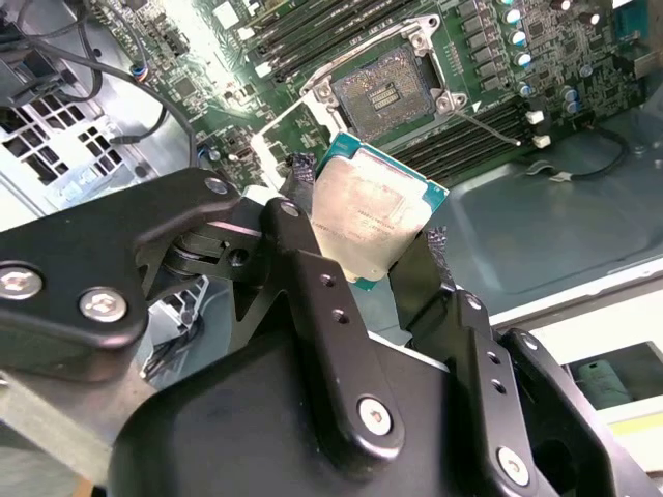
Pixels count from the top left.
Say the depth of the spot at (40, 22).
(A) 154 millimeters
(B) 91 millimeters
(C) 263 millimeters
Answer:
C
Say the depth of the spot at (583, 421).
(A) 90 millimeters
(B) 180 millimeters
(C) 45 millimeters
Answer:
A
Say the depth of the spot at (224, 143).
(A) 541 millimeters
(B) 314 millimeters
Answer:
B
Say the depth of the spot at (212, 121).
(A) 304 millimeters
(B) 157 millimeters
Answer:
A
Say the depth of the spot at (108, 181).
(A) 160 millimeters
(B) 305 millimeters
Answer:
B
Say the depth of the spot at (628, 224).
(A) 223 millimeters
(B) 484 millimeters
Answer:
A
